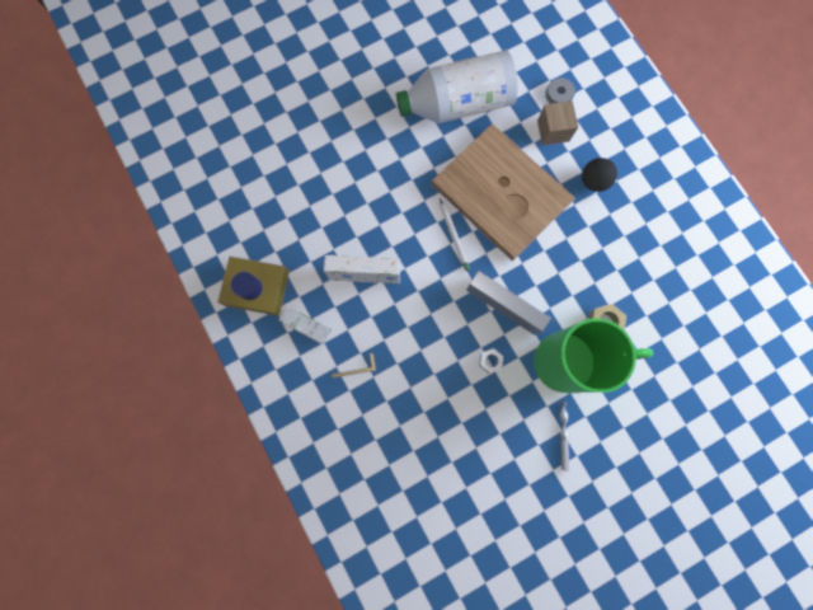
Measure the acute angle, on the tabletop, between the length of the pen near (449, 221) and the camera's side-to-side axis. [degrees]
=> 70
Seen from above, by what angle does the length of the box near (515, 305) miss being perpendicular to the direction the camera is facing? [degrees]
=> 34
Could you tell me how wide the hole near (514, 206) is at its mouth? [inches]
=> 1.4
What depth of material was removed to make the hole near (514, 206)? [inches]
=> 0.2
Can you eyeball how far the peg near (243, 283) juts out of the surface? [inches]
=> 1.0
